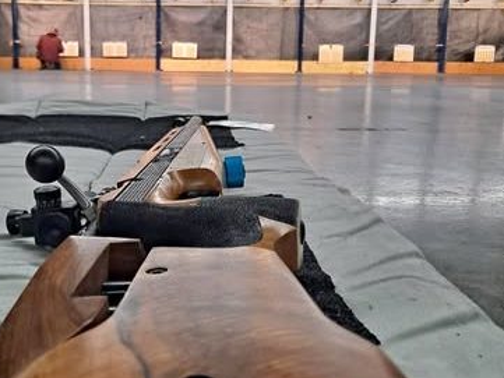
estimated depth of pixel column 211, row 239: 26.1 inches
estimated depth of pixel column 67, row 361: 16.6 inches
estimated depth of the round bolt knob: 34.4 inches
estimated depth of pixel column 187, row 345: 16.6 inches
